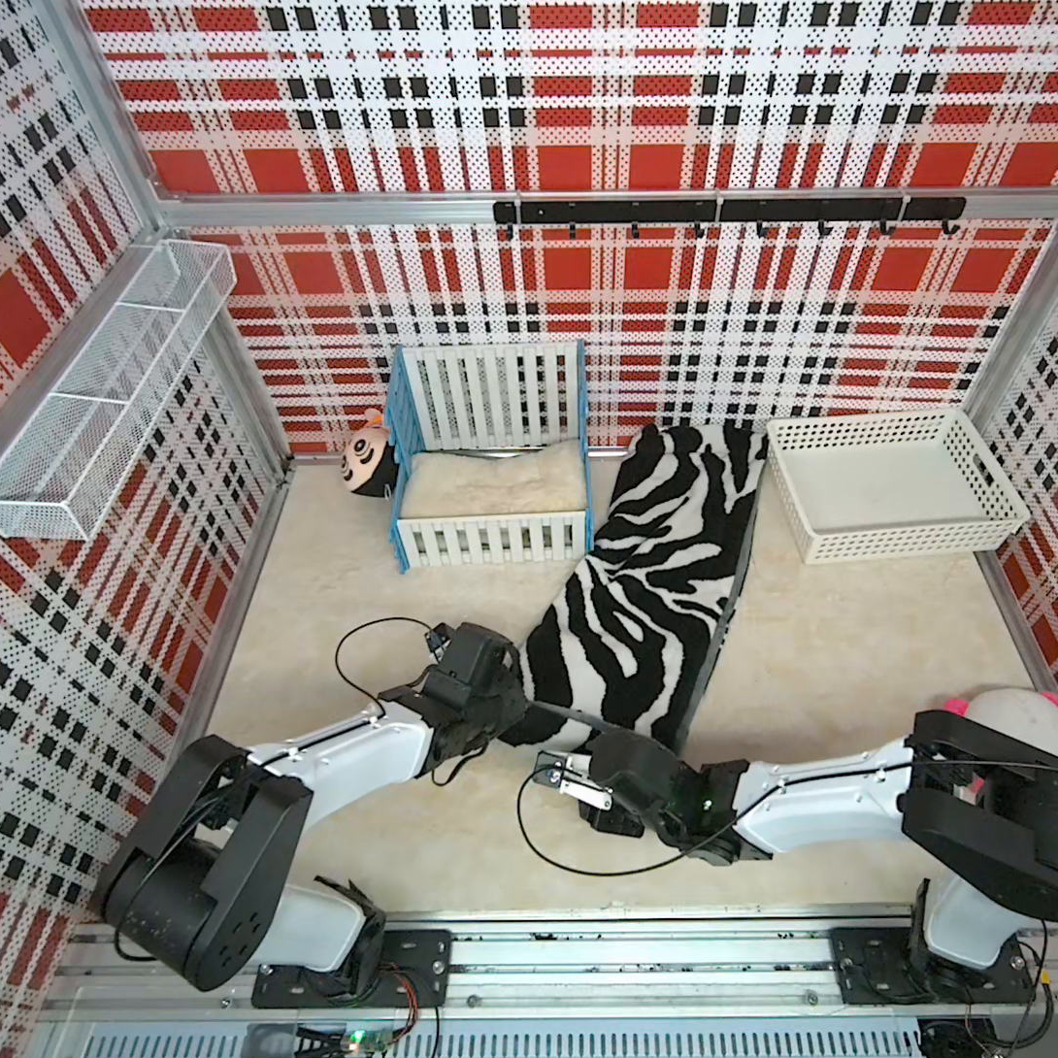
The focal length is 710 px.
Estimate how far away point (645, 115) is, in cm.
84.7
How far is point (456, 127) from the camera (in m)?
0.859
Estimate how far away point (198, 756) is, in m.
0.470
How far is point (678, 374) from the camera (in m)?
1.182
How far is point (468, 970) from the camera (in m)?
0.763
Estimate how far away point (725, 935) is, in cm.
78.7
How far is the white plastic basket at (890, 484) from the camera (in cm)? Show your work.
Endpoints: (775, 492), (1005, 477)
Physical size ≈ 36.5 cm
Size in pixels = √((1005 − 775)² + (492 − 477)²) = 230 px
Distance = focal length × physical size ÷ size in pixels = 710 × 36.5 ÷ 230 = 112.7 cm
